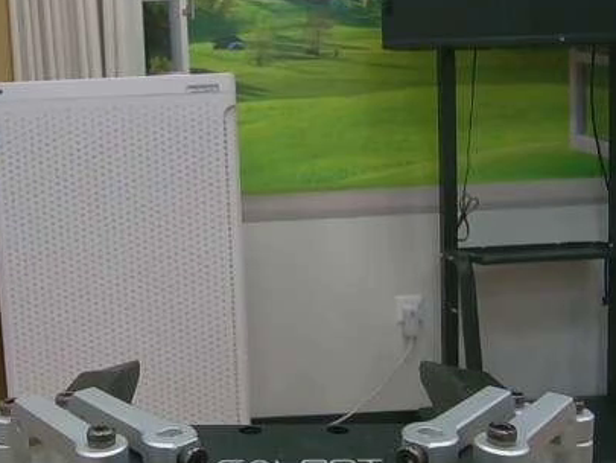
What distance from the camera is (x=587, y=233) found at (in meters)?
1.975

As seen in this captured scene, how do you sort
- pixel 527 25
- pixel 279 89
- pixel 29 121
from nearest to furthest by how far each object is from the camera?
pixel 29 121, pixel 527 25, pixel 279 89

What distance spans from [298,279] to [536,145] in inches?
33.11

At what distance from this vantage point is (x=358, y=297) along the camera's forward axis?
1.919 meters

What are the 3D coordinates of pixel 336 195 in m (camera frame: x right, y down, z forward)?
(0.086, -0.110, 1.876)

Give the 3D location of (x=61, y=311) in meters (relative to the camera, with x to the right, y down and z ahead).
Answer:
(-0.553, 0.180, 1.301)

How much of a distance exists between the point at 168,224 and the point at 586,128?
1.356 m

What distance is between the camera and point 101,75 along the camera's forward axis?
1.608 metres

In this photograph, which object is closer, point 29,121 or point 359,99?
point 29,121

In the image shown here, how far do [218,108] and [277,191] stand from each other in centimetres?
58.5

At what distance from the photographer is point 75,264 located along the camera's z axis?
4.243 feet

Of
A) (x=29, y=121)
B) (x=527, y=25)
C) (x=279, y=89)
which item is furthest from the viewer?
(x=279, y=89)

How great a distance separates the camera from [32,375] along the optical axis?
1309mm

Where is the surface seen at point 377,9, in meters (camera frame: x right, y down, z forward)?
(0.202, -0.650, 1.790)

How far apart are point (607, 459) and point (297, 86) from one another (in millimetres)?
1314

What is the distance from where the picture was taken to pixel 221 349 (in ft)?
4.445

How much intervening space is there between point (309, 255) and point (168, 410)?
71.0cm

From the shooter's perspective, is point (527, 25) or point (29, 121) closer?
point (29, 121)

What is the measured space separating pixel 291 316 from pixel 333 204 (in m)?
0.374

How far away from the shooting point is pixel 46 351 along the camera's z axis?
4.285ft

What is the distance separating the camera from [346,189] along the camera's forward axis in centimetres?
187.7

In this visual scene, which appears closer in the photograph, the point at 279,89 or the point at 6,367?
the point at 6,367

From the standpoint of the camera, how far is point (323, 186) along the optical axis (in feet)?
6.130
